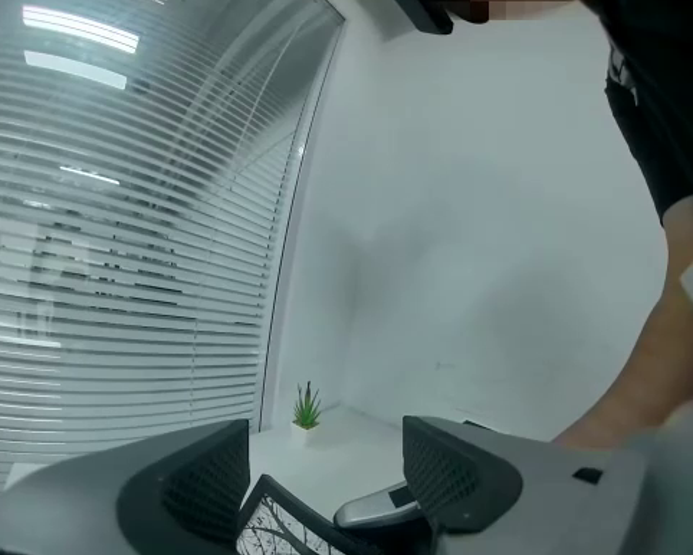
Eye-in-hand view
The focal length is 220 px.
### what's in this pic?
A gripper's two padded fingers point at a desk with a small potted plant, next to a window with blinds, with a person's arm on the right.

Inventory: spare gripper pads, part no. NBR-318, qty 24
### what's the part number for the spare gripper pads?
The part number is NBR-318.

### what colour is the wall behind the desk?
White or pale grey

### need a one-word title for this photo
Workspace

### From where the camera is, is the spot at (242, 377) the more distant one compared to the spot at (354, 186)? Reply YES or NO.
NO.

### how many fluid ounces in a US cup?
8 fluid ounces

